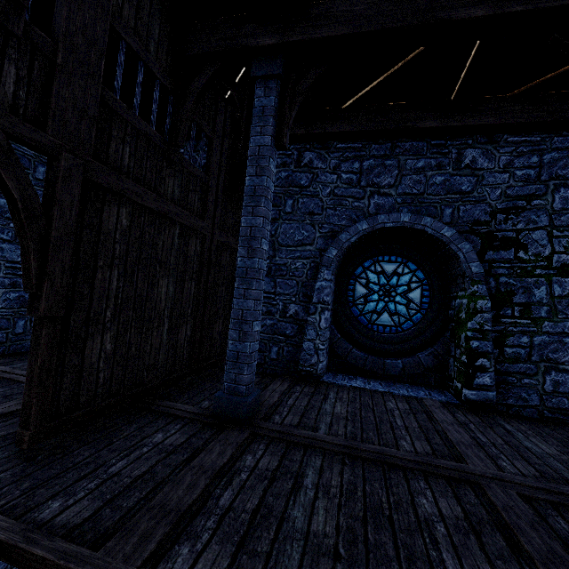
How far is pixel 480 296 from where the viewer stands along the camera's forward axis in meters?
5.66

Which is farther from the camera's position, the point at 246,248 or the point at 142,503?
the point at 246,248

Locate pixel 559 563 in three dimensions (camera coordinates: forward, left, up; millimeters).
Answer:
(2166, -2095, -2122)

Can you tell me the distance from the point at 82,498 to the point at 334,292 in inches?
245

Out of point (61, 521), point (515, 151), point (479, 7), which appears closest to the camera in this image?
point (61, 521)

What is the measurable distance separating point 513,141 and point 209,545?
8154mm

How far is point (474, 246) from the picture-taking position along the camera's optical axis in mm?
5945

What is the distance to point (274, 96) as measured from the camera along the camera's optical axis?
4.26 m

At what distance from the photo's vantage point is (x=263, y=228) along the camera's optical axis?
13.8 feet

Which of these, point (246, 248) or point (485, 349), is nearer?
point (246, 248)

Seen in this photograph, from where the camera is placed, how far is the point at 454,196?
6.11m

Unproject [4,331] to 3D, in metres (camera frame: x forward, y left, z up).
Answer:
(6.13, 6.05, -1.01)

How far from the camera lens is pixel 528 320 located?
562 cm

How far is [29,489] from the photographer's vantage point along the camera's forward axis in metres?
2.45

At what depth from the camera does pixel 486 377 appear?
550cm

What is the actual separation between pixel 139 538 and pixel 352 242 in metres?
5.85

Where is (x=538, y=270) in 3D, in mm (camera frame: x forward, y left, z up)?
(5641, -5032, 273)

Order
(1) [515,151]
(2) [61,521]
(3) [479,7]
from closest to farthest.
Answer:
(2) [61,521] < (3) [479,7] < (1) [515,151]

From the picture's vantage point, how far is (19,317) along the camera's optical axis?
6387mm

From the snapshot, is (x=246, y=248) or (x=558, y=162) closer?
(x=246, y=248)

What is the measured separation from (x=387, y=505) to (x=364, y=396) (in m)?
3.14

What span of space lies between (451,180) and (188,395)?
680 centimetres

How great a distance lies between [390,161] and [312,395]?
17.7 feet
